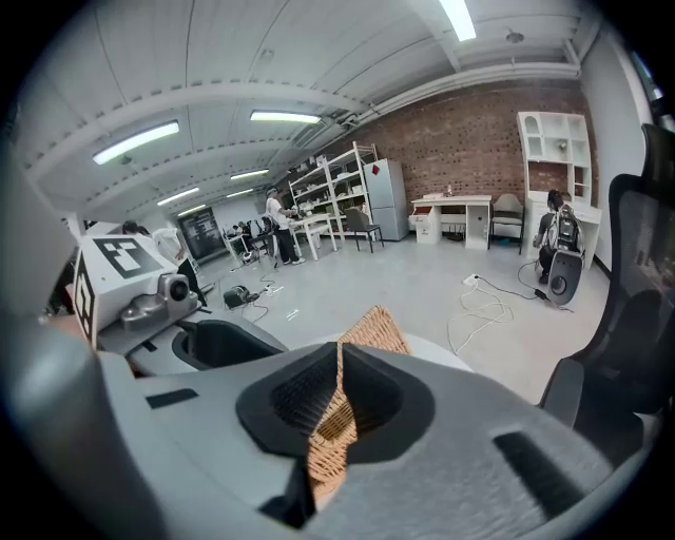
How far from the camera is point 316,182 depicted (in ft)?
15.05

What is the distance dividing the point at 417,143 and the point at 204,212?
6915 mm

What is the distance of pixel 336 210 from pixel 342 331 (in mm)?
3086

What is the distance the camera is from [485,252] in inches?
70.34

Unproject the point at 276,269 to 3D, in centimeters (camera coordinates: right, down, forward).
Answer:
(-127.9, 9.3, 314.8)

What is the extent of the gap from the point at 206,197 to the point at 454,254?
295.40 inches

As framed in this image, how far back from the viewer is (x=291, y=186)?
15.585ft

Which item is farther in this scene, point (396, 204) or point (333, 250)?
point (333, 250)

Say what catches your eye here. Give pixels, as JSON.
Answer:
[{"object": "wicker lid", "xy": [374, 326]}]

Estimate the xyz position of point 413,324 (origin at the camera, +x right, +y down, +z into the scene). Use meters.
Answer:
(0.604, 0.477, 1.163)

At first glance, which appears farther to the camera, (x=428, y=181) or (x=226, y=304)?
(x=428, y=181)

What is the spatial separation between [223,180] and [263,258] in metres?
3.35

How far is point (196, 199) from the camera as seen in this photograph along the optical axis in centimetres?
448.8

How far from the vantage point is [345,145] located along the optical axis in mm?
3333

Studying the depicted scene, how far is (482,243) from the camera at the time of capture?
1.89m

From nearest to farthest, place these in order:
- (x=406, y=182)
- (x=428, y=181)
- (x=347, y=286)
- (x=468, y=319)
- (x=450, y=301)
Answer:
(x=468, y=319)
(x=450, y=301)
(x=347, y=286)
(x=428, y=181)
(x=406, y=182)

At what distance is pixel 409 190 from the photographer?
2.83m

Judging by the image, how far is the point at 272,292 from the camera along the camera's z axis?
2.22 metres
